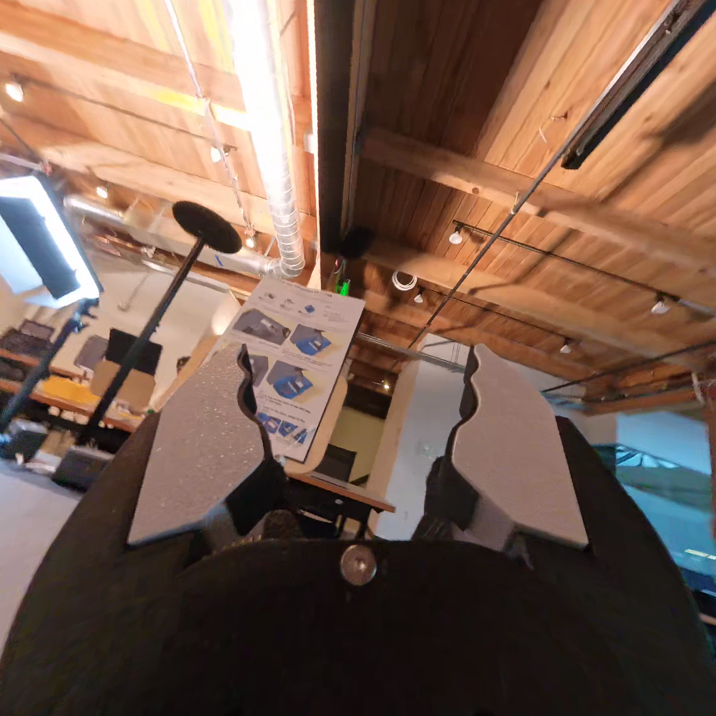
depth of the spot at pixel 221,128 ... 2934 mm.
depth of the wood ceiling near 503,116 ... 2152 mm.
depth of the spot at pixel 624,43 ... 1673 mm.
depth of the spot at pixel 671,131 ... 1949 mm.
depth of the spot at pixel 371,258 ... 3542 mm.
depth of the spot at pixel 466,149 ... 2426 mm.
